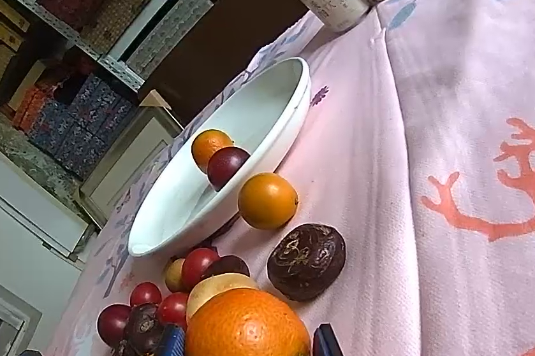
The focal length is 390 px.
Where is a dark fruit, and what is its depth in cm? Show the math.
Location: (224, 165)
Opposite edges: (209, 180), (239, 147)
Size in the image = √((239 − 209)² + (180 − 147)²) = 45 px
Actual size ≈ 3.5 cm
Depth = focal length × actual size / size in the image = 390 × 3.5 / 45 = 30.3 cm
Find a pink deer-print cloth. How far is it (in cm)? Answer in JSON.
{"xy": [528, 144], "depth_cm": 13.3}
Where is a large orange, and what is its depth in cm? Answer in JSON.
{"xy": [245, 346], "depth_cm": 11.0}
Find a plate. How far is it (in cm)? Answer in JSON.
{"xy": [263, 116], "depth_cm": 41.4}
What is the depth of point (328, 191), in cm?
24.2
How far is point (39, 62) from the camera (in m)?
1.463
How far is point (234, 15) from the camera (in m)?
1.119
